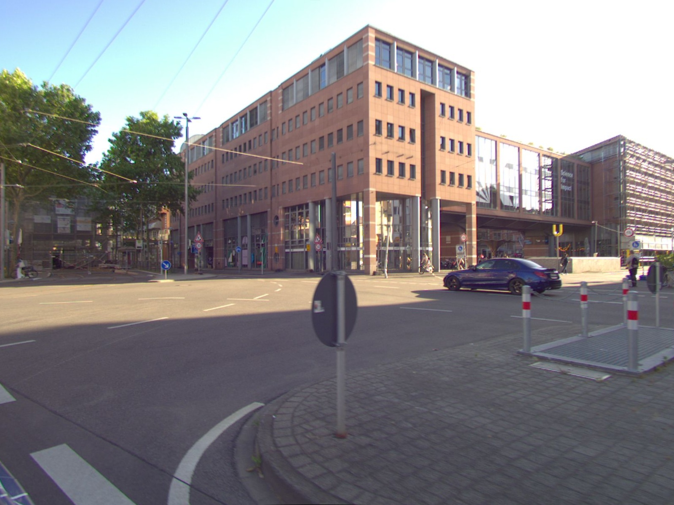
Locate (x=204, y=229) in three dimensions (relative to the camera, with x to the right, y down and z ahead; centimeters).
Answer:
(-2028, -334, 6354)

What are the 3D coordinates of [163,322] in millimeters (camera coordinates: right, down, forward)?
(-5701, 2246, 13524)

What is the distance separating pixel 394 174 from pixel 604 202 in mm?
52027

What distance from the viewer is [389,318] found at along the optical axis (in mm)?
13880

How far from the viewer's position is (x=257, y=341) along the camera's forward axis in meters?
10.3

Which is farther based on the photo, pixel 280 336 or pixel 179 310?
pixel 179 310

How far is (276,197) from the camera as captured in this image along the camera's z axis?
46869 mm

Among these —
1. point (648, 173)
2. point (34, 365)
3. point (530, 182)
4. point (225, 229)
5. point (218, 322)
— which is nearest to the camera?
point (34, 365)

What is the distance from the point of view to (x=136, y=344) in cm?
1006

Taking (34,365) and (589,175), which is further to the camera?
(589,175)

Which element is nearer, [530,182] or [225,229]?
[225,229]

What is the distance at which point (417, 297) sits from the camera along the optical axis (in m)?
21.5

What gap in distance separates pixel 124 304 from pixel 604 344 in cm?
2309

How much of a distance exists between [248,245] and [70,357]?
43561 mm

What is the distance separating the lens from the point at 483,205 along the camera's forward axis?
179 ft

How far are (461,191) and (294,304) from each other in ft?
94.3

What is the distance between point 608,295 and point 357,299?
11535 millimetres

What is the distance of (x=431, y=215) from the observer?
42207 mm

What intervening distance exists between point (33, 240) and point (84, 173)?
38997mm

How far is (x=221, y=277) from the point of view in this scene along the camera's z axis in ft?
193

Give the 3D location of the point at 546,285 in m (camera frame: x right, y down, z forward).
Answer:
(7.52, 1.16, 15.49)

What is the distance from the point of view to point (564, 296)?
15174 mm

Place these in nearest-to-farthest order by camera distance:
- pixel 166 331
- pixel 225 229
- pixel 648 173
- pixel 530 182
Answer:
pixel 166 331
pixel 225 229
pixel 530 182
pixel 648 173
